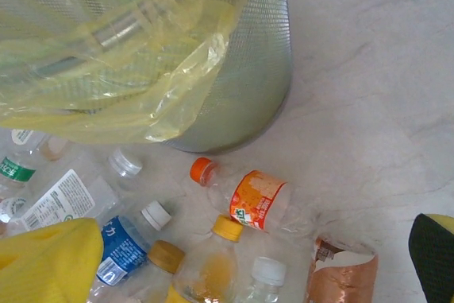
From the camera's view, which side of the white-capped bottle near (85, 185) faces away from the white printed cap near (268, 270), left or right, so a sideways reach there won't hit the white printed cap near (268, 270)?
Options: left | right
left
If the white-capped bottle near (85, 185) drifted to the left in the image, would it gain clearance from the white printed cap near (268, 270)?
Options: yes | no
yes
If the items were numbered upward starting from the bottom of the picture, which of the white printed cap near (268, 270) or the white-capped bottle near (85, 185) gets the smaller number?
Options: the white printed cap | the white-capped bottle
the white printed cap
